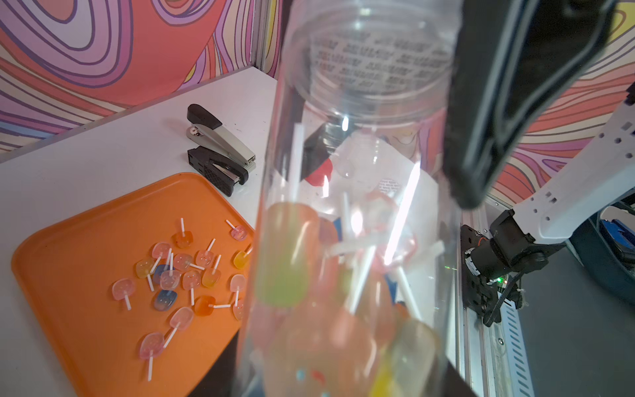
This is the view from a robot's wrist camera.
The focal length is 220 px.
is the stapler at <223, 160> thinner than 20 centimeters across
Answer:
yes
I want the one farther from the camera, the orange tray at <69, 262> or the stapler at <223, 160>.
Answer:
the stapler
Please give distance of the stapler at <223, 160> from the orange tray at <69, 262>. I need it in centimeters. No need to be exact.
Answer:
23 centimeters
